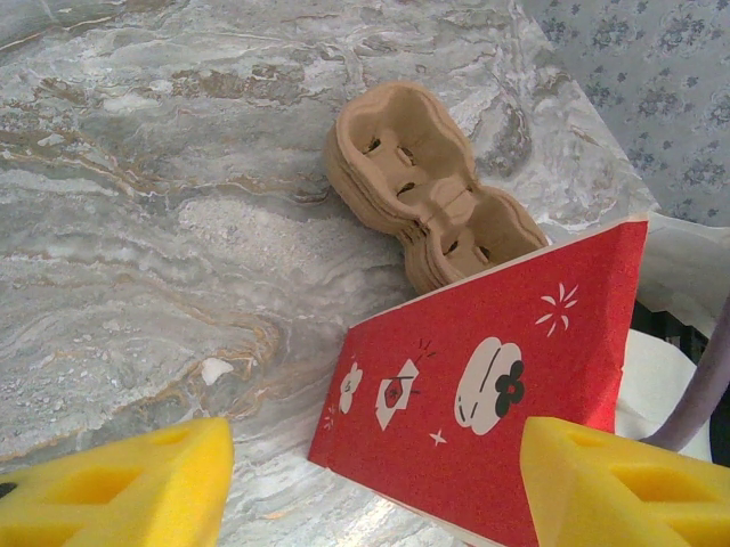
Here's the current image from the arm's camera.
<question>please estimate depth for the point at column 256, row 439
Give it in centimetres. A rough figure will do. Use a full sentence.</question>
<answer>The distance from the camera to the point at column 256, row 439 is 33 centimeters.</answer>
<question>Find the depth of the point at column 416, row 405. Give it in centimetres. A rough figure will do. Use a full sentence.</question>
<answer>The point at column 416, row 405 has a depth from the camera of 22 centimeters.</answer>
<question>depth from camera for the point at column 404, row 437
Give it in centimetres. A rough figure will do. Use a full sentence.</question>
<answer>Looking through the camera, the point at column 404, row 437 is about 22 centimeters away.</answer>
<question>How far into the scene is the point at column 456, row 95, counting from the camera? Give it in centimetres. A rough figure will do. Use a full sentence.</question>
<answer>In camera coordinates, the point at column 456, row 95 has a depth of 50 centimeters.</answer>
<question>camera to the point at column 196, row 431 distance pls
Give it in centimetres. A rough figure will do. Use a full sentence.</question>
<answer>The point at column 196, row 431 sits 8 centimeters from the camera.</answer>
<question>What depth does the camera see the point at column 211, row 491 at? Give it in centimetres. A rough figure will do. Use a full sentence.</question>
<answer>The range from the camera to the point at column 211, row 491 is 8 centimeters.</answer>
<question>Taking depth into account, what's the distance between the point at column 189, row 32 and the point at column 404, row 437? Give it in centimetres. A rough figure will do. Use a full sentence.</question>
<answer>The distance of the point at column 189, row 32 from the point at column 404, row 437 is about 38 centimeters.</answer>
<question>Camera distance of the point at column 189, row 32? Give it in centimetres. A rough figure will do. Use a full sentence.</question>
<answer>The point at column 189, row 32 sits 39 centimeters from the camera.</answer>
